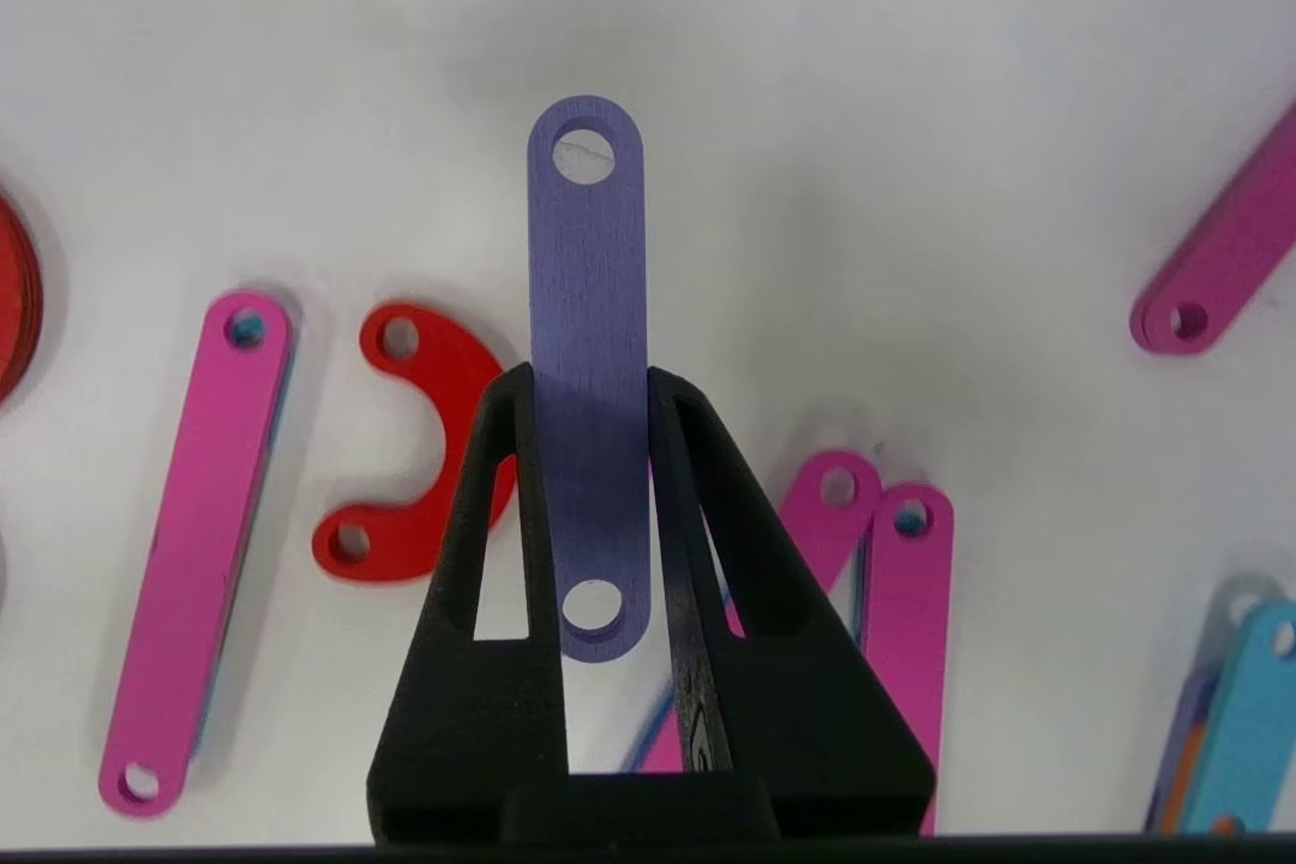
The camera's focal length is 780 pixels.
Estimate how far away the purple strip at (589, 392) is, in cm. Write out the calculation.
Real size ≈ 8.9 cm
Edges: (583, 96), (596, 661)
Apparent size = √((596 − 583)² + (661 − 96)²) = 565 px
Distance from the camera = focal length × real size ÷ apparent size = 780 × 8.9 ÷ 565 = 12.3 cm
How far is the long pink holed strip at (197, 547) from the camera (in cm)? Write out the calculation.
Real size ≈ 13.1 cm
Edges: (135, 816), (257, 292)
Apparent size = √((257 − 135)² + (816 − 292)²) = 538 px
Distance from the camera = focal length × real size ÷ apparent size = 780 × 13.1 ÷ 538 = 19.0 cm
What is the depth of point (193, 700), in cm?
18.6
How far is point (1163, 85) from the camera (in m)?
0.193
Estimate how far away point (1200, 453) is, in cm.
19.9
